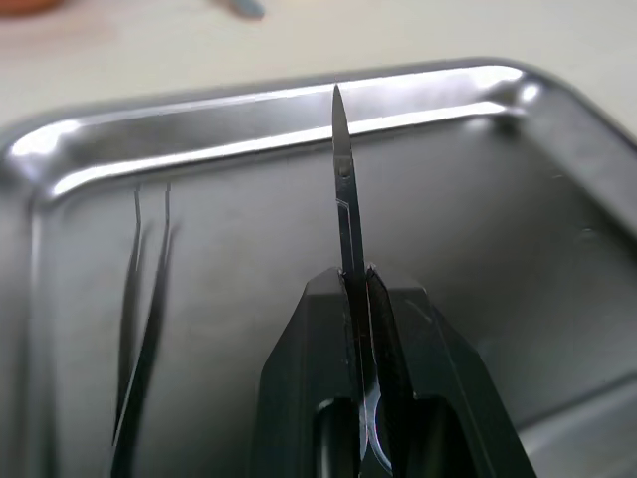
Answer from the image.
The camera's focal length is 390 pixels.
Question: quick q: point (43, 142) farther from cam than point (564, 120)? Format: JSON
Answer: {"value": false}

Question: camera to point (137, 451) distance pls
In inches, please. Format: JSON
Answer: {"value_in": 4.6}

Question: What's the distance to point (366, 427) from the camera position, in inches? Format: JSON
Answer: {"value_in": 3.2}

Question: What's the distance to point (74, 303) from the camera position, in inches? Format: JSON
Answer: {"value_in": 5.6}

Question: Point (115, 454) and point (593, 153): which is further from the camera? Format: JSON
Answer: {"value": "point (593, 153)"}

